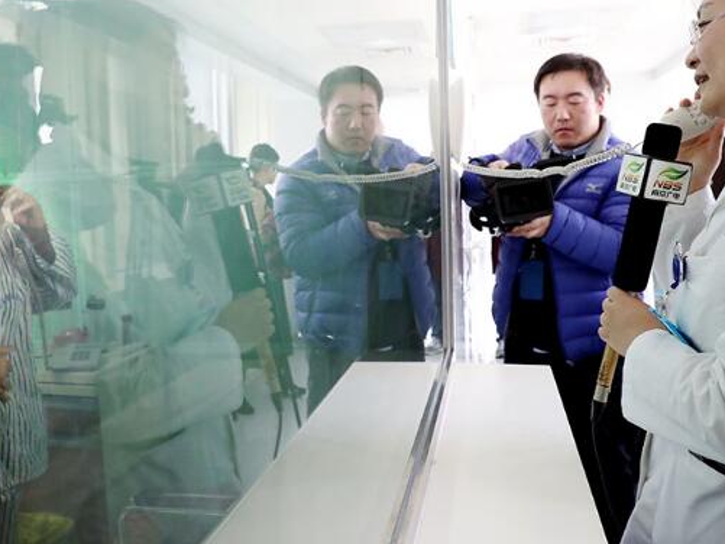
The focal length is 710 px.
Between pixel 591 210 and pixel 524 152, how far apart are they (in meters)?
0.36

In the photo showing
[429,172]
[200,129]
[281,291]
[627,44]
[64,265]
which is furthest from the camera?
[627,44]

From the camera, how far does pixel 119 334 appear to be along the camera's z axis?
9.2 inches

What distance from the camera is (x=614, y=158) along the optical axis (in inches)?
75.2

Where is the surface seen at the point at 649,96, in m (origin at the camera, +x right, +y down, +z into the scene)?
(2.99, -1.84, 7.51)

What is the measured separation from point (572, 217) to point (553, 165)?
16 cm

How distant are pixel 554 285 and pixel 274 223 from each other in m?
1.61

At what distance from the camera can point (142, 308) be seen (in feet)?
0.81

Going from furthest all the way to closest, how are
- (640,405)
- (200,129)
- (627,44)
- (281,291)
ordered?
1. (627,44)
2. (640,405)
3. (281,291)
4. (200,129)

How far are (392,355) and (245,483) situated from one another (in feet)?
2.05

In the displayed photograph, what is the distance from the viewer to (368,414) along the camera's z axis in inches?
27.7

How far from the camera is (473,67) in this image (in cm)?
626

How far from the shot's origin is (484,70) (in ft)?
23.2

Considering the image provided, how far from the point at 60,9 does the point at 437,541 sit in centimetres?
79

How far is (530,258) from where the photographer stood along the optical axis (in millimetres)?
1943

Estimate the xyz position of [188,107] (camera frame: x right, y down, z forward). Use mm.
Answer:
(-72, -68, 291)

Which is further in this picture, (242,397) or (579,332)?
(579,332)

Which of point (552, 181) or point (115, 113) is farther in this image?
point (552, 181)

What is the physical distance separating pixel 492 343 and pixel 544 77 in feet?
5.75

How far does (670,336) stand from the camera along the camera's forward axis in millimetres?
873

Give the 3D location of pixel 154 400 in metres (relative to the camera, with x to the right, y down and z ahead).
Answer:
(-0.08, 0.05, 0.26)

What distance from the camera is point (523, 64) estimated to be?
7.00 metres

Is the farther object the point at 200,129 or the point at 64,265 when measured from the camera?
the point at 200,129
